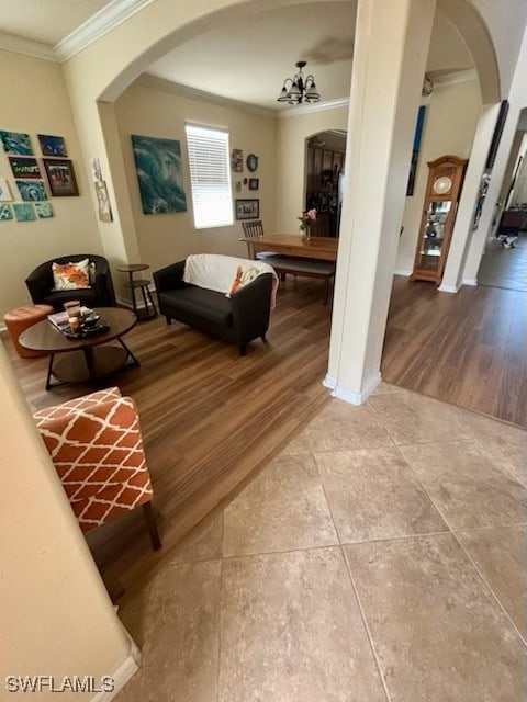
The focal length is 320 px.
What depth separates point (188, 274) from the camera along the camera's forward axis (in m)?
3.67

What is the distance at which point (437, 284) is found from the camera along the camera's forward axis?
16.2ft

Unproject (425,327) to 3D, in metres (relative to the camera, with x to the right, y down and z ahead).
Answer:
(1.82, -0.27, 3.56)

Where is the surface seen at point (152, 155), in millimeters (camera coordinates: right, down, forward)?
(-1570, -2761, 4449)

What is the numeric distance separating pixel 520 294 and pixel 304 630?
5.19 metres

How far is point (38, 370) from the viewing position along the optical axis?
2.84m

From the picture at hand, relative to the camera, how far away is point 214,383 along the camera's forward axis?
2594 millimetres

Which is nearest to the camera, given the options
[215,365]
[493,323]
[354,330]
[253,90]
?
[354,330]

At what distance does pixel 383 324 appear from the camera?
7.72ft

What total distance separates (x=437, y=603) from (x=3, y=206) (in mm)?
4792

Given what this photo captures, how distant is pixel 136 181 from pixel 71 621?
4.90 metres

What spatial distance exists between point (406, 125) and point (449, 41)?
2.70m

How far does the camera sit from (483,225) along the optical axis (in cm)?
467

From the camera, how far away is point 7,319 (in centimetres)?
291

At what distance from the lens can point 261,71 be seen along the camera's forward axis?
13.4 ft

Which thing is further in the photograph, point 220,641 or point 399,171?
point 399,171

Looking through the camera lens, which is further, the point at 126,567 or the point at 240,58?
the point at 240,58

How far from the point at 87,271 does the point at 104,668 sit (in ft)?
12.4

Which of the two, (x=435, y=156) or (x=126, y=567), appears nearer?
(x=126, y=567)

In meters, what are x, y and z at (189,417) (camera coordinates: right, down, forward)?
(-0.52, 0.46, 2.21)

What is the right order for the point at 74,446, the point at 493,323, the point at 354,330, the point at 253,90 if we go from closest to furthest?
the point at 74,446, the point at 354,330, the point at 493,323, the point at 253,90

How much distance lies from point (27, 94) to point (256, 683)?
5069 mm

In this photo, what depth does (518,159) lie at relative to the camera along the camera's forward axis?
8914 mm
